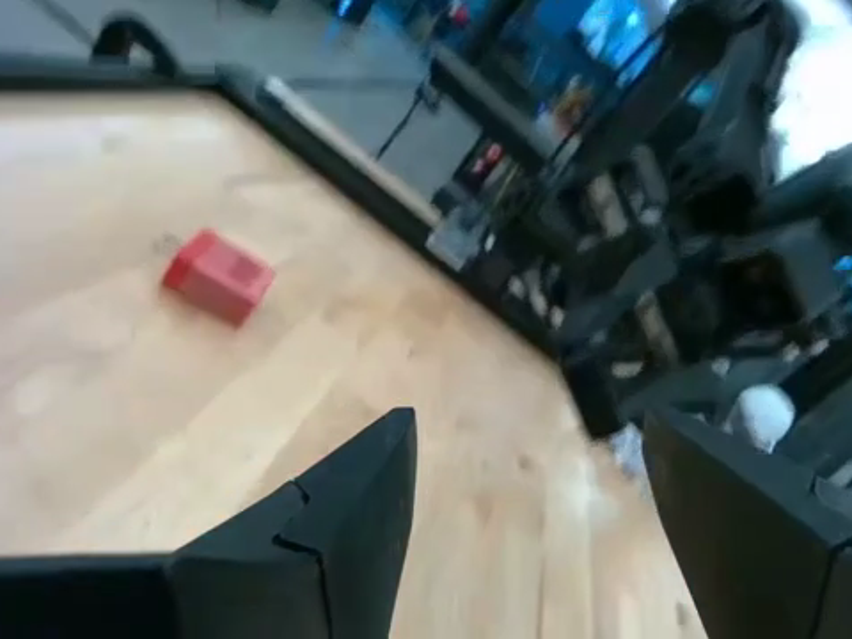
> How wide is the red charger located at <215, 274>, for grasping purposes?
2.2 inches
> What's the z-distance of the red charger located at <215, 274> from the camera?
14.0 inches
